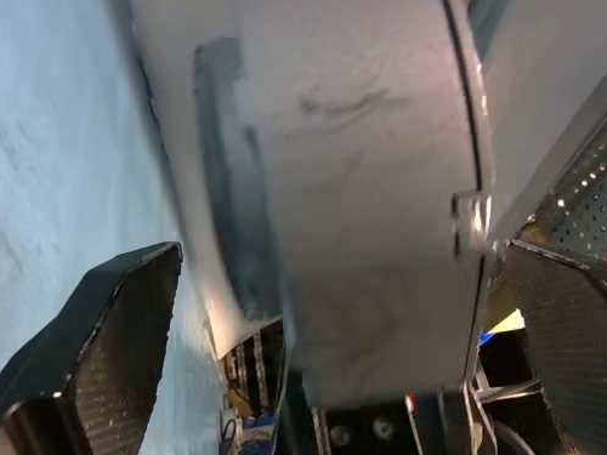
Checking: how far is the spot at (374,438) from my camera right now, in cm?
I'd estimate 15.3 centimeters.
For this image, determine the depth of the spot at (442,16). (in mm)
That's 78 millimeters.
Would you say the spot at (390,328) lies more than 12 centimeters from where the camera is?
no
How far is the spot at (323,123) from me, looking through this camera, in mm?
I'd estimate 77 millimeters.
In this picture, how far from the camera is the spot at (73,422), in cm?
Roughly 6.1 centimeters.
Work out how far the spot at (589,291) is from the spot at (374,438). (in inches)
I get 3.9 inches.
